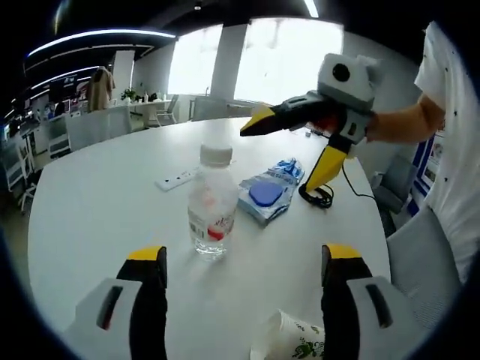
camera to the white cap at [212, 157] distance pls Around 14 cm.
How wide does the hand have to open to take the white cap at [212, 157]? About 2 cm.
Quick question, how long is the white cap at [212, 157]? Maybe 3 cm.
